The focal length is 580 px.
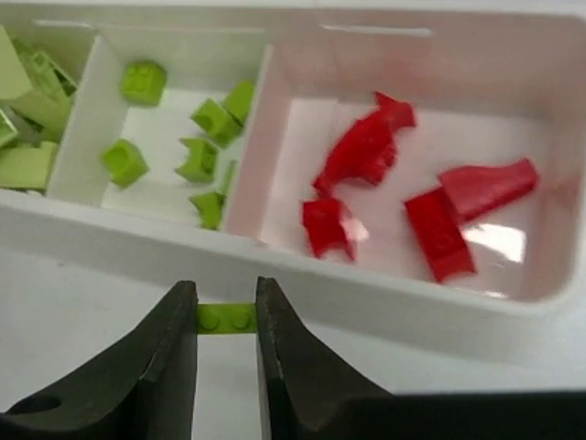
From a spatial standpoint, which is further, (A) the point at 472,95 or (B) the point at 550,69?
(A) the point at 472,95

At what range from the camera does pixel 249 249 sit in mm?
190

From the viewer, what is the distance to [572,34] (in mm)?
195

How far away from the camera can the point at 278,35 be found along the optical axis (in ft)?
0.756

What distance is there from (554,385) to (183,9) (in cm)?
19.8

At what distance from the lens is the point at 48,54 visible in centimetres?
28.0

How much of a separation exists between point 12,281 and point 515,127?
25.0 cm

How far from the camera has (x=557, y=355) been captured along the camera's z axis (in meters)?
0.215

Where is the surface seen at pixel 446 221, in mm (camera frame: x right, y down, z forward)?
(57, 1, 222)

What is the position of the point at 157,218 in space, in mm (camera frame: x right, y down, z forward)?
(-64, -1, 269)

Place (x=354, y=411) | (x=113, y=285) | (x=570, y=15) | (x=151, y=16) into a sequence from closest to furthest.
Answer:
(x=354, y=411), (x=570, y=15), (x=151, y=16), (x=113, y=285)

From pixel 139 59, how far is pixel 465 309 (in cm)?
18.3

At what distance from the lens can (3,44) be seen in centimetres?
24.9

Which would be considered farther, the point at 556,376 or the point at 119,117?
the point at 119,117

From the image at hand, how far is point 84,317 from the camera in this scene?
0.273 meters

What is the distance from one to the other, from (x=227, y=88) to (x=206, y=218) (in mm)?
67

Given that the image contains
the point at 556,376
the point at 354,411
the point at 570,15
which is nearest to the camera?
the point at 354,411

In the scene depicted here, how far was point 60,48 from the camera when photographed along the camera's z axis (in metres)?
0.274

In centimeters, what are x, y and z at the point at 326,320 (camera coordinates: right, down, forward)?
(1.3, 4.2, 24.1)

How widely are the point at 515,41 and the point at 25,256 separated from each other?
24.7cm

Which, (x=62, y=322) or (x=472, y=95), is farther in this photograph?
(x=62, y=322)

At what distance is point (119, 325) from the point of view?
267 mm
